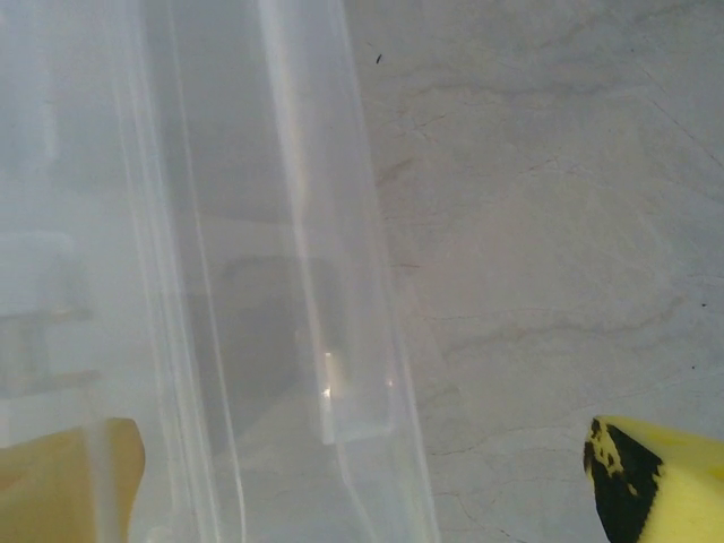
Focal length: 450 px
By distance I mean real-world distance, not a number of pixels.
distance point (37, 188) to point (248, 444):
19.6 cm
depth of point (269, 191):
27.9 cm
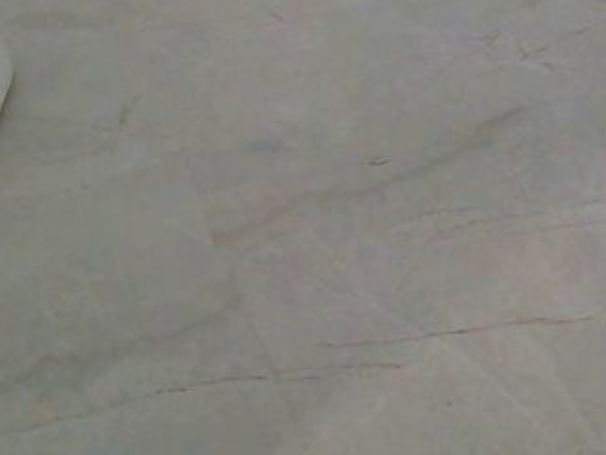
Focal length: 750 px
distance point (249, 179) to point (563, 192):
8.7 cm
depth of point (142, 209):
21.8 cm
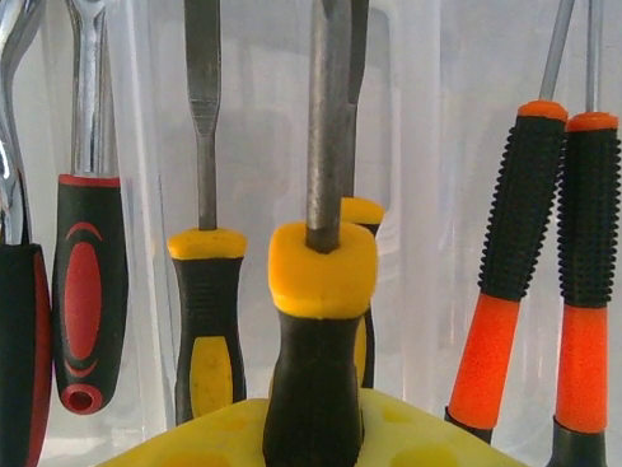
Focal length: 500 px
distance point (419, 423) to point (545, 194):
6.7 cm
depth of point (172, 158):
21.4 cm
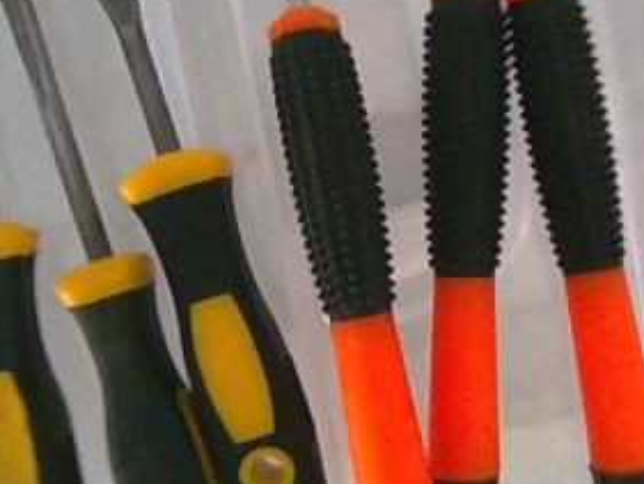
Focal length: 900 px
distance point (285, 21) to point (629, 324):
7.0 cm
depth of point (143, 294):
13.9 cm
